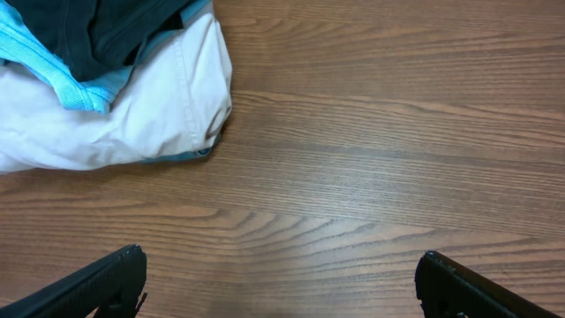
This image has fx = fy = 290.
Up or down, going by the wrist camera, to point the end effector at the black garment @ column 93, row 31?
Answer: up
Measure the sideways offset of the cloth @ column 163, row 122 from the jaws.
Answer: 121 mm left
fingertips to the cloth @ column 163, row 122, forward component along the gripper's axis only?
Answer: about 205 mm
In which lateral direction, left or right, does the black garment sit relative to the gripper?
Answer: left
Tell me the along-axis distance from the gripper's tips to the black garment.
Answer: about 187 mm
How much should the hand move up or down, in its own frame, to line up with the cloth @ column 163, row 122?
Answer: 21 mm down
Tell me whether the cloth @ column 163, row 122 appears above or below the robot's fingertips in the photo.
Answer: above
